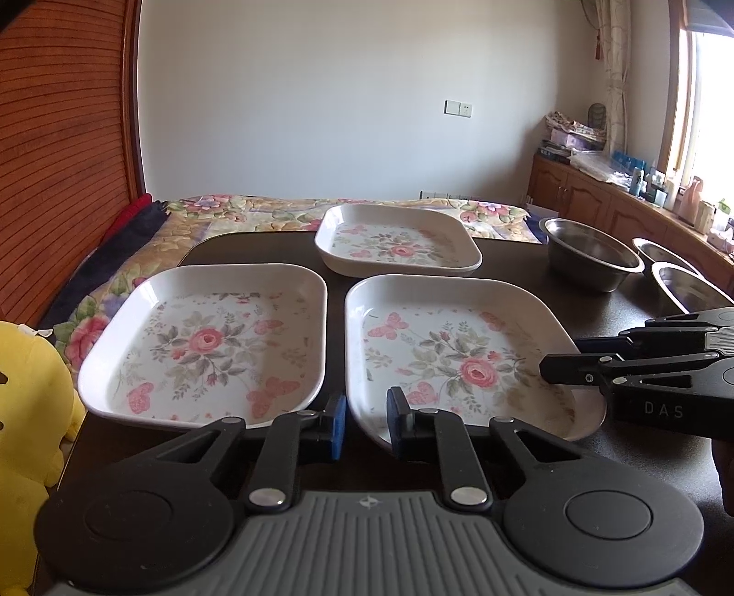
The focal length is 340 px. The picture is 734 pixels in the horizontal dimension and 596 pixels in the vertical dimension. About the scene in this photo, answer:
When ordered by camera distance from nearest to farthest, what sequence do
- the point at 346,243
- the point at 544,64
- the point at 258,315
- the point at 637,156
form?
the point at 258,315 → the point at 346,243 → the point at 637,156 → the point at 544,64

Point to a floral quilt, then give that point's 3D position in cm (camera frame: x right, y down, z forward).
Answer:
[257,216], at (-37.8, -34.5, 106.3)

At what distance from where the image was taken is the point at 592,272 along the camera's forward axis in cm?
27.7

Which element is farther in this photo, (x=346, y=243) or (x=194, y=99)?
(x=194, y=99)

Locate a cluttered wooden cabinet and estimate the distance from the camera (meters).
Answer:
(597, 197), 1.391 meters

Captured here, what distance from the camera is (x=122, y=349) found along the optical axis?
0.176m

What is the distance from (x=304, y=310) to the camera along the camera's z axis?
0.232 m

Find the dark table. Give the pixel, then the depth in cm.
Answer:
[257,250], 30.3 cm

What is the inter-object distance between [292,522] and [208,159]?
6.823 feet

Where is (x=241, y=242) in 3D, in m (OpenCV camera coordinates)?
(-0.128, -0.076, 0.316)

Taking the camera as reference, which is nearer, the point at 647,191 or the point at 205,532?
the point at 205,532

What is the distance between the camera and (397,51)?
144.1 centimetres

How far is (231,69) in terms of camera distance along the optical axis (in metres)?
1.371

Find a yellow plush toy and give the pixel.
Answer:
[23, 436]

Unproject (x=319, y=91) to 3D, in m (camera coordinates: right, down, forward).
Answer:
(-0.283, -1.228, 1.540)

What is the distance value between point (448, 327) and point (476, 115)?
199.9 centimetres

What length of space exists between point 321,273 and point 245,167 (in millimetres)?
1803

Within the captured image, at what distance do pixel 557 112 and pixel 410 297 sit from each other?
7.323 ft

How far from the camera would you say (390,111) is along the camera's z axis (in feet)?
5.429

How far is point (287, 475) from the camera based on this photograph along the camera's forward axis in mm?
65

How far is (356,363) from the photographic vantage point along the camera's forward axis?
17.4cm
